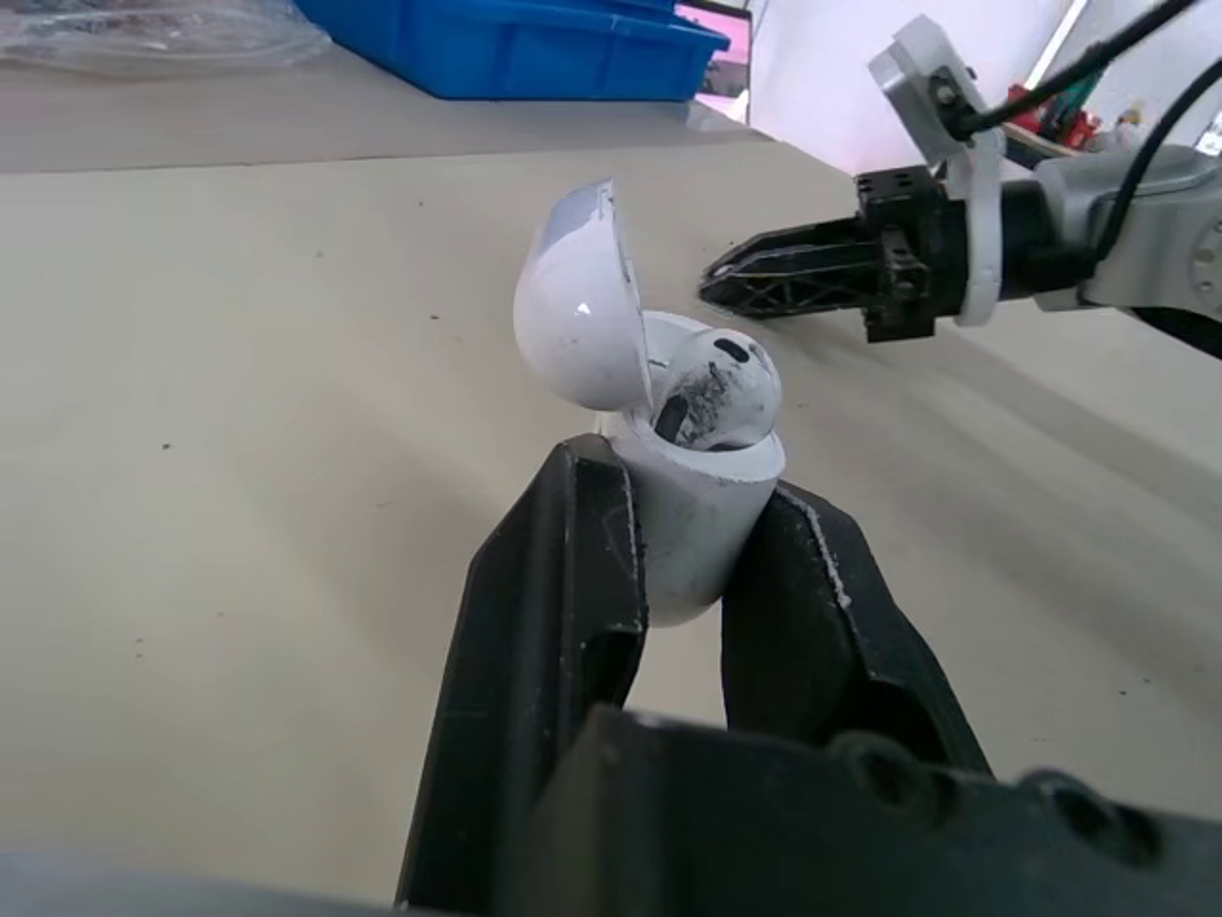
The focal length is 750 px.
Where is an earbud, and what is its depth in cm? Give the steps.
Pixel: (718, 402)
Edges: (666, 375), (777, 412)
Apparent size = sqrt((777 - 666)^2 + (412 - 375)^2) = 117 px
Real size: about 1.3 cm
Depth = focal length * real size / apparent size = 750 * 1.3 / 117 = 8.3 cm
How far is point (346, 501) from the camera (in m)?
0.167
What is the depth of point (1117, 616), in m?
0.224
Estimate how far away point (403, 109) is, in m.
0.404
